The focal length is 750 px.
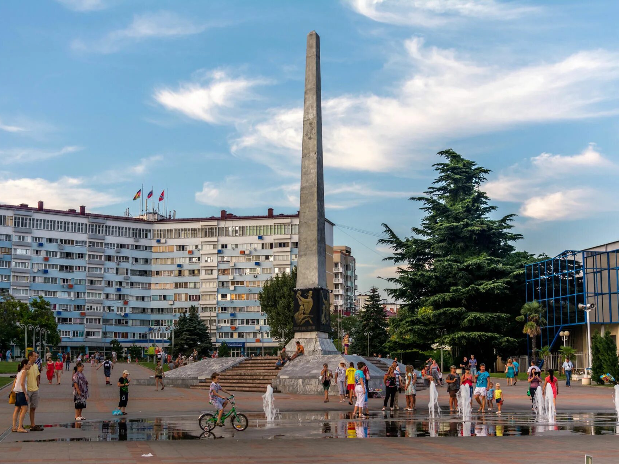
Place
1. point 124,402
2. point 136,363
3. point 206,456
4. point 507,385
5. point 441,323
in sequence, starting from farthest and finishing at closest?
point 136,363, point 441,323, point 507,385, point 124,402, point 206,456

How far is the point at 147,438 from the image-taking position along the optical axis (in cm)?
1449

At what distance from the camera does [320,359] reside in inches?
1297

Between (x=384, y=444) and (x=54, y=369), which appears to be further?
(x=54, y=369)

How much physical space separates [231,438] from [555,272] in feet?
142

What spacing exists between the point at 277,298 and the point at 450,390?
4952 cm

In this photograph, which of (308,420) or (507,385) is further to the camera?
(507,385)

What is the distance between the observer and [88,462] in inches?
442

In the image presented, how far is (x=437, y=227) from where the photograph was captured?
180 feet

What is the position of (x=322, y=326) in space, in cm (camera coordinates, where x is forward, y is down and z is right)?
(3622, 459, 65)

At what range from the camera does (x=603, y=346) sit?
3935 cm

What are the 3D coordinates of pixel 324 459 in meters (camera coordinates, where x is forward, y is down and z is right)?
(11.63, 3.53, 0.24)

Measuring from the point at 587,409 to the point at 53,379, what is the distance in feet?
105

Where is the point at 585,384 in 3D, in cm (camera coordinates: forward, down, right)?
(3907, 793, 1437)

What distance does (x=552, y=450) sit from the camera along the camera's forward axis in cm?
1267

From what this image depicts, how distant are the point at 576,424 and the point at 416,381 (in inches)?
663

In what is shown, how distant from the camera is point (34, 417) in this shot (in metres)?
19.2

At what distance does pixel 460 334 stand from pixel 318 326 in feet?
58.4

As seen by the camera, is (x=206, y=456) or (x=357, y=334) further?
(x=357, y=334)

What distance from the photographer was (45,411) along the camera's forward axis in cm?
2182

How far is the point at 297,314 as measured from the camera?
36.5 metres

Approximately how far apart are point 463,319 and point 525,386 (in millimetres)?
15162

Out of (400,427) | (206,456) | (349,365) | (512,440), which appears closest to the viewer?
(206,456)
